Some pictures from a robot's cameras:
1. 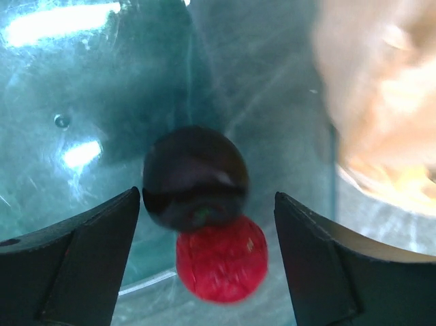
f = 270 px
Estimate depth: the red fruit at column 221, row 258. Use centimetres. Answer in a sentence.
Measured from the camera, the red fruit at column 221, row 258 is 16.2 centimeters away.
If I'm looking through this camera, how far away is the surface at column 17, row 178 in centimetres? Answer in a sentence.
The surface at column 17, row 178 has a depth from the camera of 16.9 centimeters.
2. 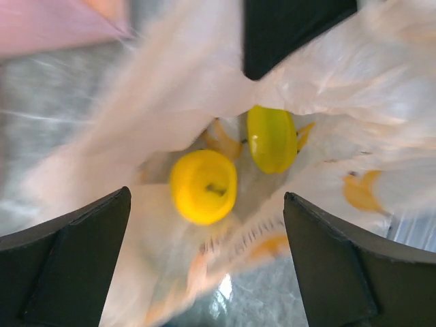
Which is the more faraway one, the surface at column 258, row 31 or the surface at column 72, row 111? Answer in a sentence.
Between the surface at column 258, row 31 and the surface at column 72, row 111, the greater distance from the camera belongs to the surface at column 72, row 111.
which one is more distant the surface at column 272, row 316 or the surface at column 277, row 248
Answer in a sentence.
Checking the surface at column 272, row 316 against the surface at column 277, row 248, the farther from the camera turns out to be the surface at column 272, row 316.
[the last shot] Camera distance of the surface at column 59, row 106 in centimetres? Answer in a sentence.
The surface at column 59, row 106 sits 31.2 centimeters from the camera.
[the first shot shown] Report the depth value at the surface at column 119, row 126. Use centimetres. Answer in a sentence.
Relative to the camera, the surface at column 119, row 126 sits at a depth of 17.1 centimeters.
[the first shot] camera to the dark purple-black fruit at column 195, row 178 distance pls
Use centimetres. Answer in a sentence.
The distance between the lens and the dark purple-black fruit at column 195, row 178 is 13.4 centimeters.
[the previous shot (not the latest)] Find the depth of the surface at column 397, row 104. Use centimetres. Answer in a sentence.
The estimated depth of the surface at column 397, row 104 from the camera is 9.9 centimeters.
